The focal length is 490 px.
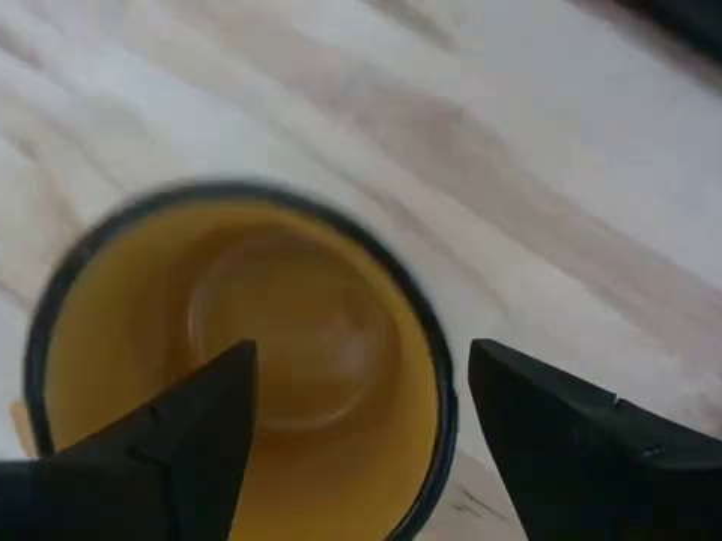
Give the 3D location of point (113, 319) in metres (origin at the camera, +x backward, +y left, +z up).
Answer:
(-0.145, 0.077, -0.015)

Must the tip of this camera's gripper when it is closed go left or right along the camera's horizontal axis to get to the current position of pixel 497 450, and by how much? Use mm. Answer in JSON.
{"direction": "right", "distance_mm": 25}

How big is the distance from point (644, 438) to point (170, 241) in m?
0.135

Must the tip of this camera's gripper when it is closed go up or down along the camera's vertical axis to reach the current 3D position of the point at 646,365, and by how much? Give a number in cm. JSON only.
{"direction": "down", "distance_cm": 2.1}

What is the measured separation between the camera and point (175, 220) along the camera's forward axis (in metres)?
0.137

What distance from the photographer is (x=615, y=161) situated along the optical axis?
0.675ft

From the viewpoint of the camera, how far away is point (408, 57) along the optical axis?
0.203 metres

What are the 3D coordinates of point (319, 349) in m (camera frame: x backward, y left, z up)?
(-0.210, 0.018, -0.034)

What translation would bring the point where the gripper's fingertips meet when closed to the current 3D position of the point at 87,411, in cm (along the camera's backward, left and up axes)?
(-2.3, 7.9, -2.2)

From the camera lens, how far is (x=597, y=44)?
0.660ft

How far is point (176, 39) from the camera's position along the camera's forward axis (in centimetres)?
20.4

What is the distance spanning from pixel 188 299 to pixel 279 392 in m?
0.057

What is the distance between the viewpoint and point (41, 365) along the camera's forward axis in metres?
0.120

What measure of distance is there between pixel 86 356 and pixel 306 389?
0.099 m

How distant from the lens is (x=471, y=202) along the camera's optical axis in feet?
0.684

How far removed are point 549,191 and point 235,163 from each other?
132 mm

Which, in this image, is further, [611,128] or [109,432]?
[611,128]

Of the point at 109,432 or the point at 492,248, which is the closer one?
the point at 109,432

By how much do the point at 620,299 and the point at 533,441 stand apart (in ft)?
0.495

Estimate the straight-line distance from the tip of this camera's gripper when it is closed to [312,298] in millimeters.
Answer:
101

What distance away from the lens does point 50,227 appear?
8.39 inches

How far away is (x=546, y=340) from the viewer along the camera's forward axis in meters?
0.213

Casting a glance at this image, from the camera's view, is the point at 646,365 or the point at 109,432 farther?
the point at 646,365

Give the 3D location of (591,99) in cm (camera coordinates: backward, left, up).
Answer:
(-20.3, -9.2, 6.8)

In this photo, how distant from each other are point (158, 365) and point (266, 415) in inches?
2.32
